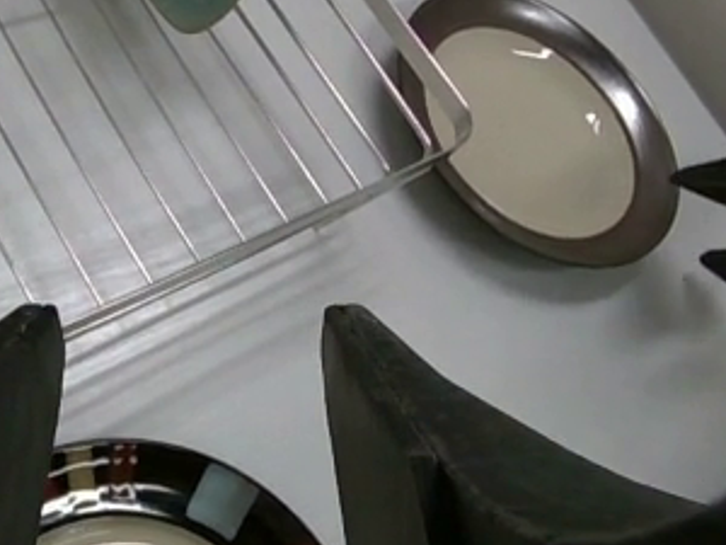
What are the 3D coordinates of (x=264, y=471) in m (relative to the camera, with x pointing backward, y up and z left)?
(-0.470, -0.097, 0.049)

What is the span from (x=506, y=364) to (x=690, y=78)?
0.403 m

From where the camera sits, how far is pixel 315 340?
20.42 inches

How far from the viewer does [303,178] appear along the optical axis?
56.0cm

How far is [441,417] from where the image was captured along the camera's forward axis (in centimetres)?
9.8

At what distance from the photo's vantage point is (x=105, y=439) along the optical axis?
0.413m

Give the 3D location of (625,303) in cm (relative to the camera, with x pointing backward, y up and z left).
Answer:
(-65.0, -2.0, -16.8)

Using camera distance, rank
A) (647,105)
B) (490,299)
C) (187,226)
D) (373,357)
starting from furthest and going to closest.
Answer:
(647,105) → (490,299) → (187,226) → (373,357)

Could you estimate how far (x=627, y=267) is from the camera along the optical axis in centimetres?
66.6

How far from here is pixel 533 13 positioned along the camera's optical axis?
711 millimetres

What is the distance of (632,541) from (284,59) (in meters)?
0.574

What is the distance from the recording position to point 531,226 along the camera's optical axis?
630 mm

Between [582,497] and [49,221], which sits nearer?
[582,497]

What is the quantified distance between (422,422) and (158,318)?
396 millimetres

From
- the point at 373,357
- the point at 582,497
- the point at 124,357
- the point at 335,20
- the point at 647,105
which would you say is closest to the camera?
the point at 582,497

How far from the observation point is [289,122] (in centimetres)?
57.4

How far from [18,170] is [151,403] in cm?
13.9

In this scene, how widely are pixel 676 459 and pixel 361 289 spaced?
22.3cm

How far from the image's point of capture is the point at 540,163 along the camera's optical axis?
0.671 metres

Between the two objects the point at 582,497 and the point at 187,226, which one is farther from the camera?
the point at 187,226

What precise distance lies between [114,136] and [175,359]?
131 millimetres

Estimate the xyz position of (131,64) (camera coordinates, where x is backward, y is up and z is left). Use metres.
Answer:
(-0.535, 0.121, 0.135)

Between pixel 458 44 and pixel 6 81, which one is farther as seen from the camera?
pixel 458 44
